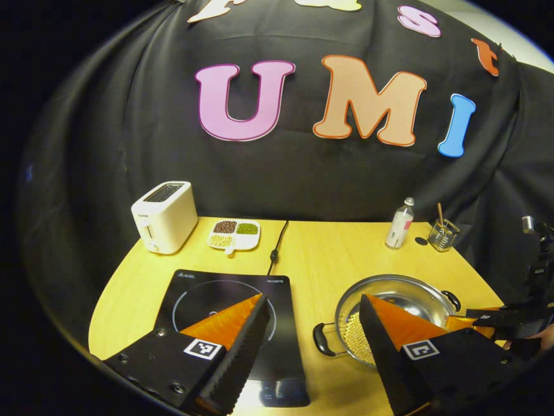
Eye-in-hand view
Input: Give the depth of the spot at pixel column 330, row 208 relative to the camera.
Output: about 673 millimetres
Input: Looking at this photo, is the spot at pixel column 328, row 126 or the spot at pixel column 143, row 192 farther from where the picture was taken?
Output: the spot at pixel column 143, row 192
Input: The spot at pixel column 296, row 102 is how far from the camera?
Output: about 486 millimetres
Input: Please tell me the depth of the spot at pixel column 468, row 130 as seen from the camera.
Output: about 437 millimetres
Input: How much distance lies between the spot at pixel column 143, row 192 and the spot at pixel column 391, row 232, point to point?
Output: about 883 millimetres
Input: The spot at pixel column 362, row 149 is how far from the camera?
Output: about 549 millimetres
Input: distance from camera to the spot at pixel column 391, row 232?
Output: about 541 millimetres
